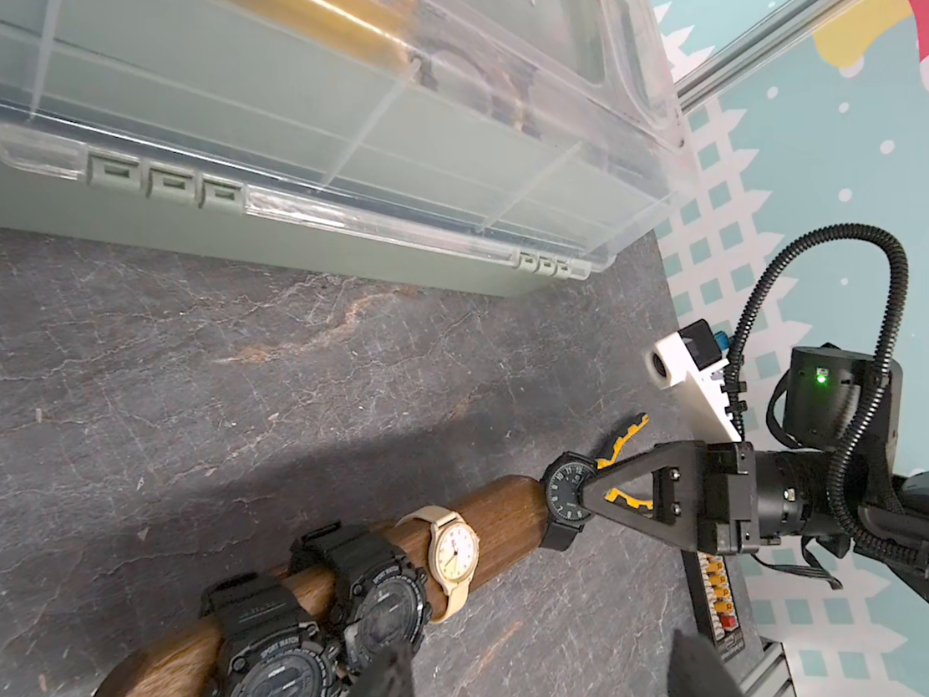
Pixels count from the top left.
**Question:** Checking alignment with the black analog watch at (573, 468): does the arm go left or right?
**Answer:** right

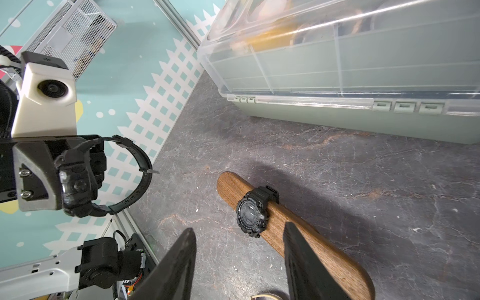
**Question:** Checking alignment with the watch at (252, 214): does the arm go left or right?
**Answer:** right

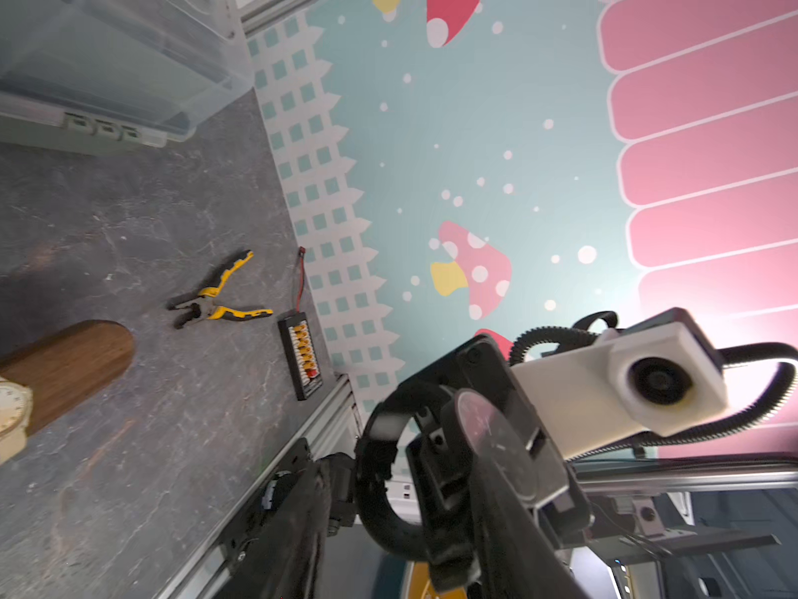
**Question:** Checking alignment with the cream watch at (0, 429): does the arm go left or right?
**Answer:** left

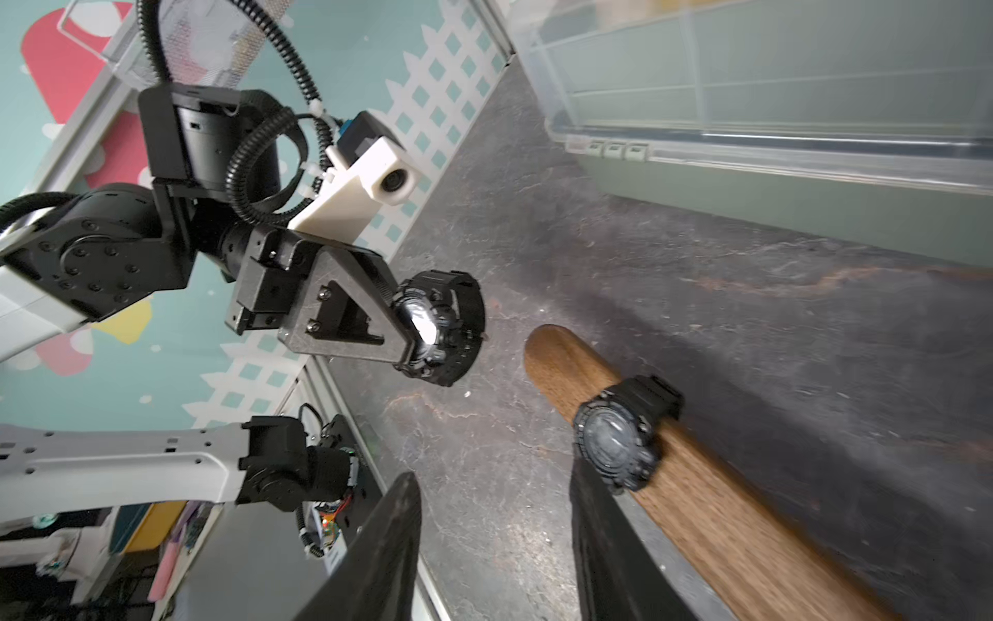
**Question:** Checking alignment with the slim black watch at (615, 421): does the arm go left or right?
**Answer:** right

